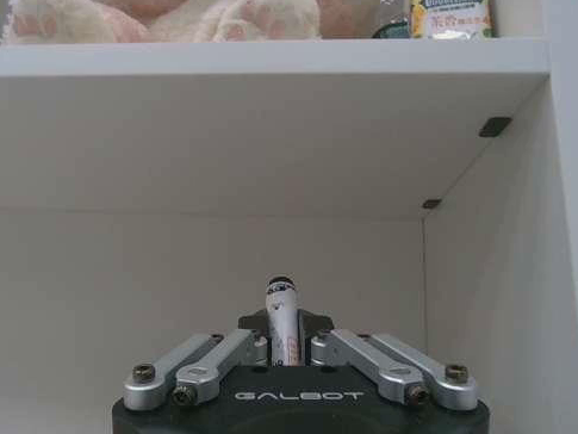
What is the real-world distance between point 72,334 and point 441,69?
379mm

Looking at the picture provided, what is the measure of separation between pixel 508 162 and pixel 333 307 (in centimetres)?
21.3

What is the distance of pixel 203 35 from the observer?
25.3 centimetres

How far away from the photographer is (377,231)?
0.43m

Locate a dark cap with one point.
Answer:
(281, 279)

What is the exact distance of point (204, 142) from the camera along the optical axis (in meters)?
0.28

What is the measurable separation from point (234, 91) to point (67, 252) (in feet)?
0.98

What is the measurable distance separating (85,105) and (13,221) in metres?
0.27

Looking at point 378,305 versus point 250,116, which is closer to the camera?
point 250,116

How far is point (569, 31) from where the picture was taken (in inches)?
8.23

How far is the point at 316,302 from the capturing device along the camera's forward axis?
1.366 ft

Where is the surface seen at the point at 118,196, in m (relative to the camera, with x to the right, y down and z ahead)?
(-0.146, -0.018, 0.393)

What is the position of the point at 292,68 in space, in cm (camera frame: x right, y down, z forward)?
(0.1, -6.6, 21.0)

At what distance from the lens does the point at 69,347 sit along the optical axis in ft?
1.35

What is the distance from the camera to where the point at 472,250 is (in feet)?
0.97

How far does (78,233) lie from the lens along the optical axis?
44.1 cm

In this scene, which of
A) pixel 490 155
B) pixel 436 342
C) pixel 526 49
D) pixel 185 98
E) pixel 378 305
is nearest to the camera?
pixel 526 49

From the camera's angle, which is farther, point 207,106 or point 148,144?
point 148,144
